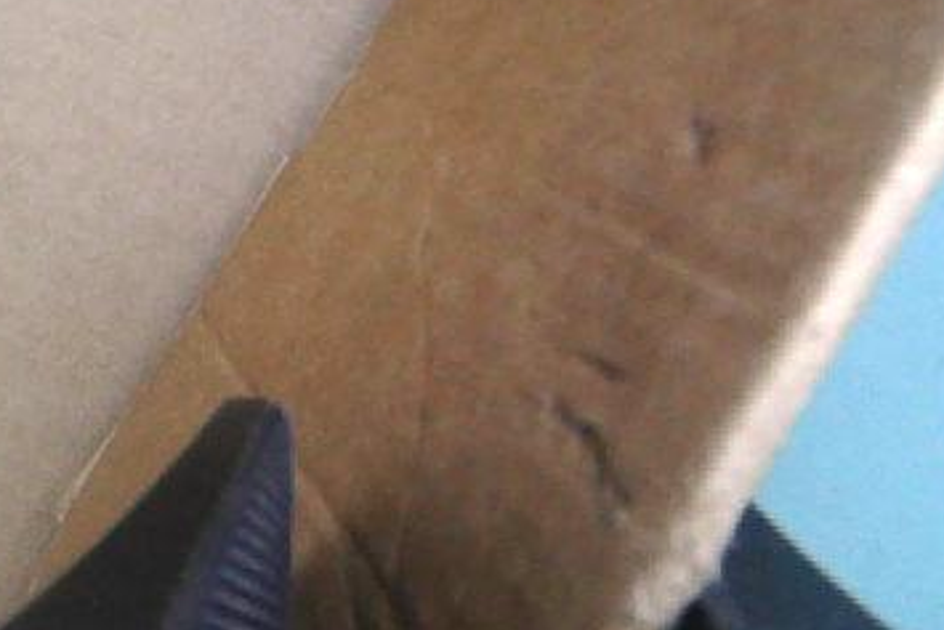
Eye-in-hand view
Query: left or right for the box at (700, 107)
Result: Right
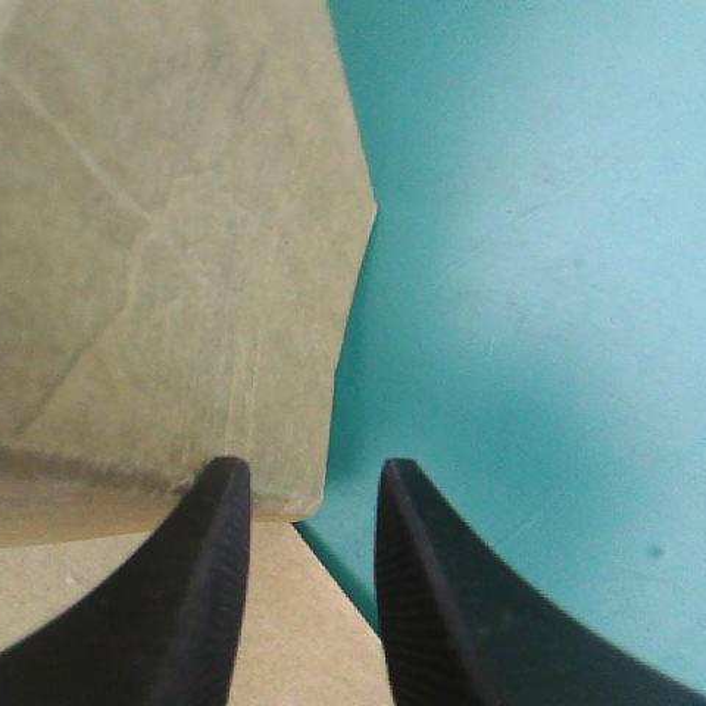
Query: left or right for the teal-green cover at (571, 265)
Result: Right
